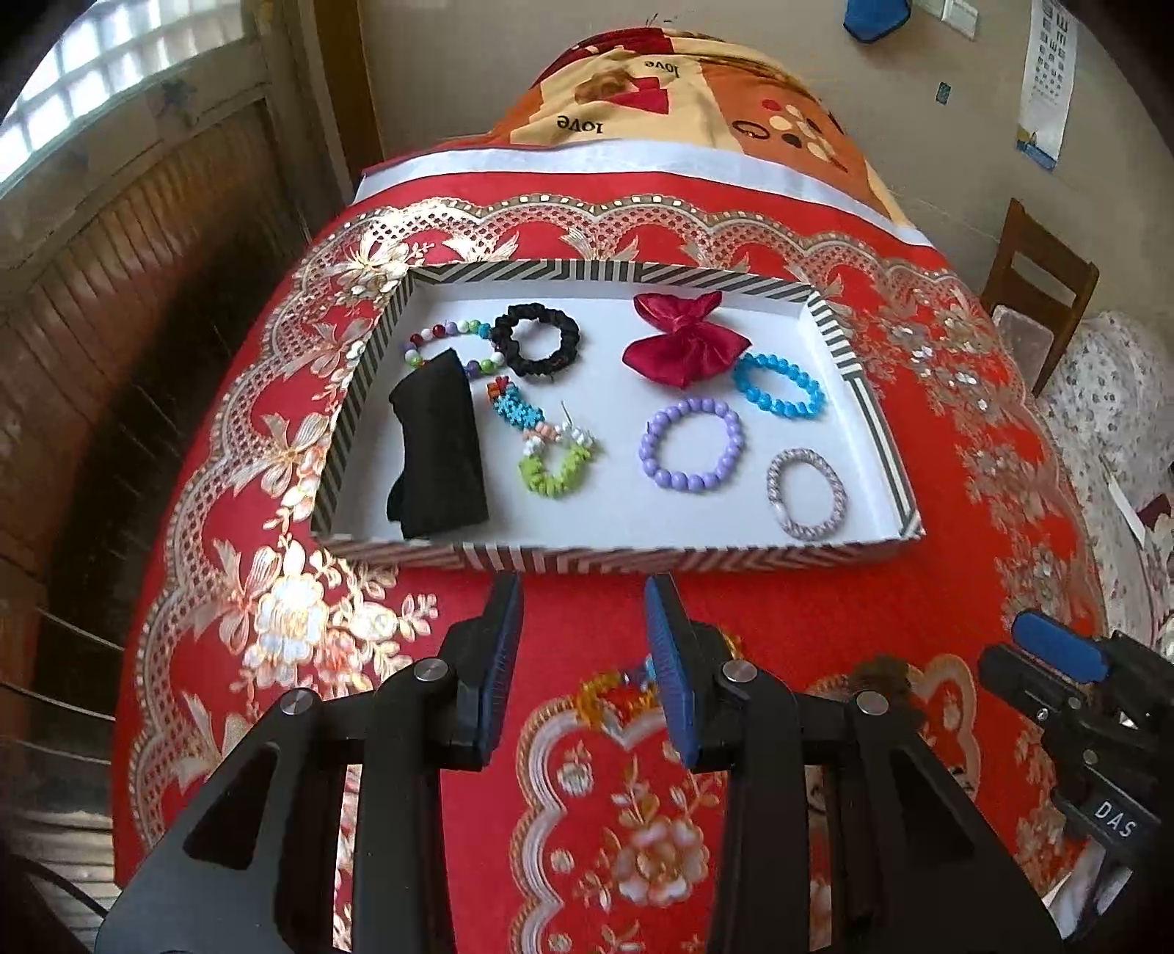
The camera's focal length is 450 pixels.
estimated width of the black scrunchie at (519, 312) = 6.1 cm
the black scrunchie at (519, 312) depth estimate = 30.4 cm
